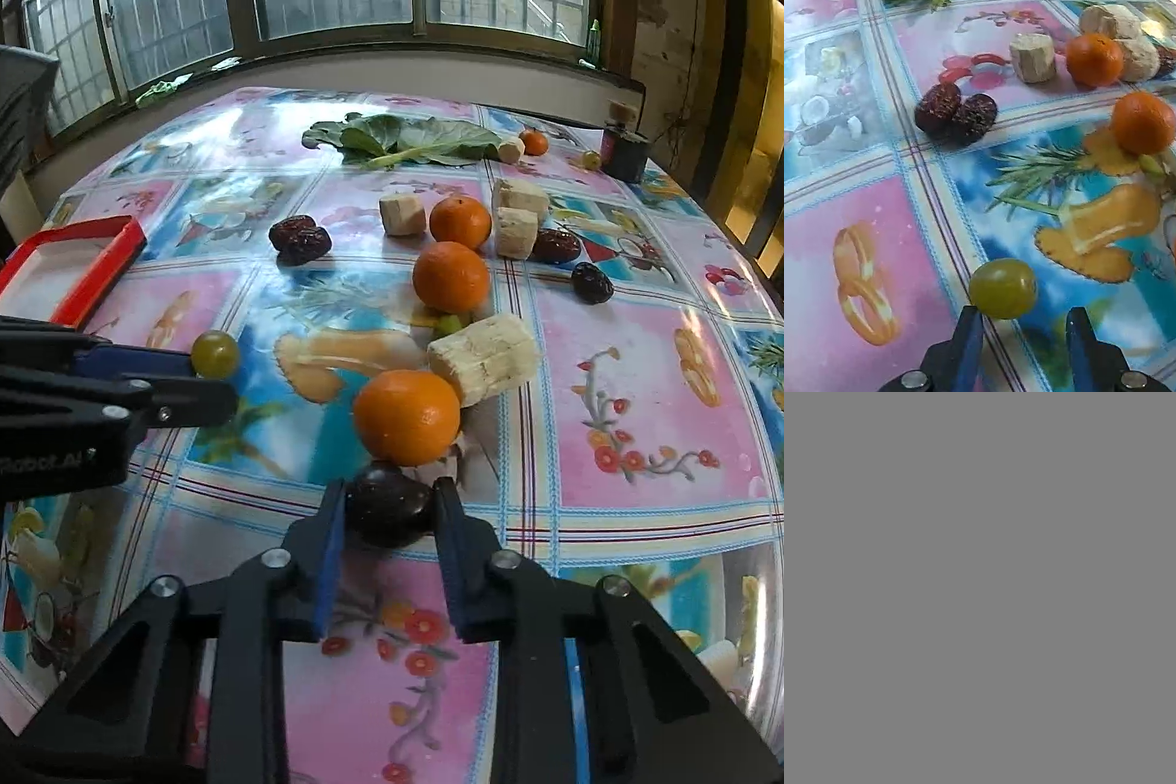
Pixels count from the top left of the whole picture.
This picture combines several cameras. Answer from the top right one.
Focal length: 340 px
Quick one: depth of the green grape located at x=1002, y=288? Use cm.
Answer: 11.4 centimetres
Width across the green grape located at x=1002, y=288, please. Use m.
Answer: 0.025 metres
